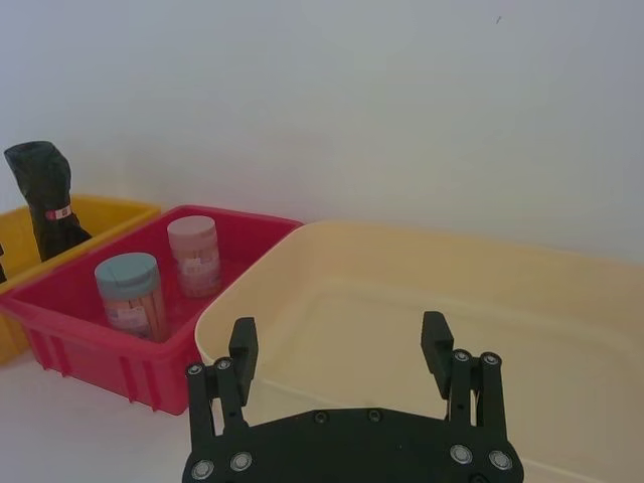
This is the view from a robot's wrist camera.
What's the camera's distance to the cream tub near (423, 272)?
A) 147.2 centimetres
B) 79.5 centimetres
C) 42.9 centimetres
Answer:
C) 42.9 centimetres
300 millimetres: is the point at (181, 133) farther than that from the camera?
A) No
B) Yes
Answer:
B) Yes
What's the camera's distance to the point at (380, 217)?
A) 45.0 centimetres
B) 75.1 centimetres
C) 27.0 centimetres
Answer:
A) 45.0 centimetres
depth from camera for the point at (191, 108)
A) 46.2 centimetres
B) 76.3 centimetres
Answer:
A) 46.2 centimetres
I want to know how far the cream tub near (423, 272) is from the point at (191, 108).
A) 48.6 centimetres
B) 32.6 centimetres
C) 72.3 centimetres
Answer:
B) 32.6 centimetres
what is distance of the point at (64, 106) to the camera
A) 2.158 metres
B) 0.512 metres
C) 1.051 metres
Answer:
B) 0.512 metres
